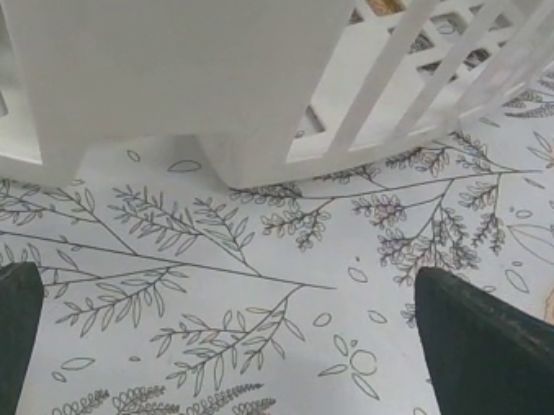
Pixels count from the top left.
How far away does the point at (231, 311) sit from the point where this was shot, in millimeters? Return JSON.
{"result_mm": 198}
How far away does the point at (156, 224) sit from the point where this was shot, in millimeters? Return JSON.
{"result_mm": 209}
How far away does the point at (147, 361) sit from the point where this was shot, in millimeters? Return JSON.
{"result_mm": 185}
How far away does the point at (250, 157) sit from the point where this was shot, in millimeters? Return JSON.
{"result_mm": 191}
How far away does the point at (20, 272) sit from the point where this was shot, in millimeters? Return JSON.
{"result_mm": 135}
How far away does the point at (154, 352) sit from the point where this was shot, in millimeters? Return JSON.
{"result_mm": 187}
